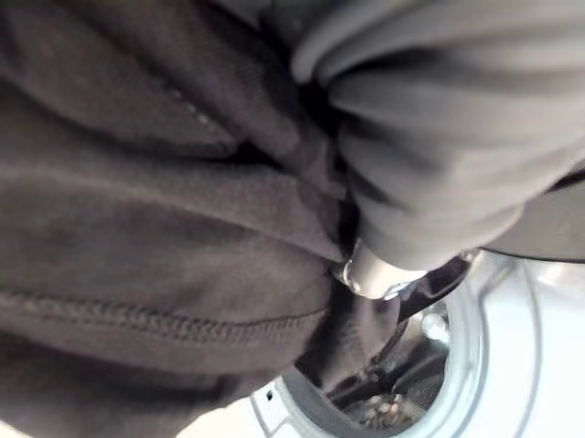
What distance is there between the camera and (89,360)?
0.238 feet

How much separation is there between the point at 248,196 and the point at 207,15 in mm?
42

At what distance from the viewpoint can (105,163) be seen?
6.5cm

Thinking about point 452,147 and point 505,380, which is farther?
point 505,380

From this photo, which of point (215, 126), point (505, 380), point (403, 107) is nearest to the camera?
point (403, 107)

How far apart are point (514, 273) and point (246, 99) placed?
12.42 inches

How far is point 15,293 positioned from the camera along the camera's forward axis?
0.07m

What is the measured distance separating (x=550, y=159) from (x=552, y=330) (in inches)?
10.93

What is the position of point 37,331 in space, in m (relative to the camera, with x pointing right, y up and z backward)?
(-0.061, -0.022, -0.066)

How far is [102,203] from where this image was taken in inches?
2.70

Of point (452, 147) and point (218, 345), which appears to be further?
point (218, 345)

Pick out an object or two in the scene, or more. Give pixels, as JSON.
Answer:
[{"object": "black cloth", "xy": [164, 228]}]

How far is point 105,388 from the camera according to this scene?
73mm

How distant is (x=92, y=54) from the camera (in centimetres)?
6.0

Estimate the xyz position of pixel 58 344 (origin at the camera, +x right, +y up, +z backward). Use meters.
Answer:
(-0.058, -0.026, -0.069)

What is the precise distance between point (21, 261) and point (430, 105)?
9.2 cm

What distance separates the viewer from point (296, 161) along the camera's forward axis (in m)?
0.08

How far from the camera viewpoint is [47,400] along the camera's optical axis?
0.06 m
